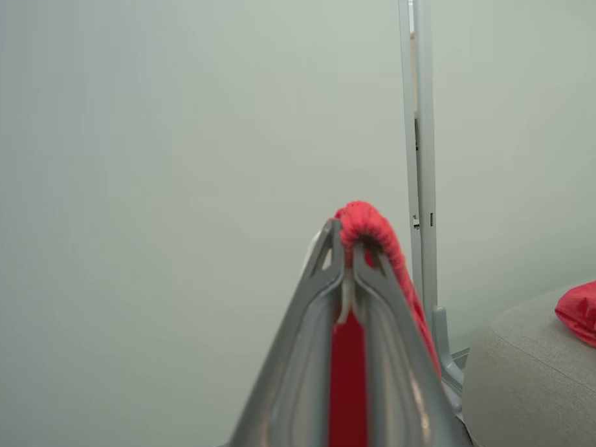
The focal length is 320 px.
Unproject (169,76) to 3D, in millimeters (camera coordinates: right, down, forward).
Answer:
(-221, -254, 565)

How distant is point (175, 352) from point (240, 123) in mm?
457

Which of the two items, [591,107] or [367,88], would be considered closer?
[367,88]

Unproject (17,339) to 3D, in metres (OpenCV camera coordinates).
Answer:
(-0.465, 0.193, 0.566)

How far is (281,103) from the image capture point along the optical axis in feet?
2.059

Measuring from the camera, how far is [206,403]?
67.9cm

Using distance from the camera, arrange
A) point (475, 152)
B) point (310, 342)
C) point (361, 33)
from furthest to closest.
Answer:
point (475, 152)
point (361, 33)
point (310, 342)

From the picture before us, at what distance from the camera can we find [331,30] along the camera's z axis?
0.630 m

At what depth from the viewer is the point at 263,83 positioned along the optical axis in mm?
612

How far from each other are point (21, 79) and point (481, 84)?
938mm

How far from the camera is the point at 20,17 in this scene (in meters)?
0.491

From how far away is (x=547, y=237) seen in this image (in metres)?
0.907

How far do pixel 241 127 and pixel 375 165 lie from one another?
0.989ft

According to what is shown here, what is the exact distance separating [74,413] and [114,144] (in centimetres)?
48.7

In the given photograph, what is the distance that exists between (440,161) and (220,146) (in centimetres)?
52.0

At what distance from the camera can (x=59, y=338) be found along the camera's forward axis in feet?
1.917

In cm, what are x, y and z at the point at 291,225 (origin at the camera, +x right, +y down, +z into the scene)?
(-1.2, 0.4, 67.2)

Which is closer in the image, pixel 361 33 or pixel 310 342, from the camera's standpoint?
pixel 310 342

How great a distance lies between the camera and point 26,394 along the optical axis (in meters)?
0.583

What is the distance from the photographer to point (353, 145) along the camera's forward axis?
685mm

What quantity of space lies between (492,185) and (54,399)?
3.509 feet

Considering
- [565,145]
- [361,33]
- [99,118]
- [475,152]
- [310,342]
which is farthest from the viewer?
[565,145]
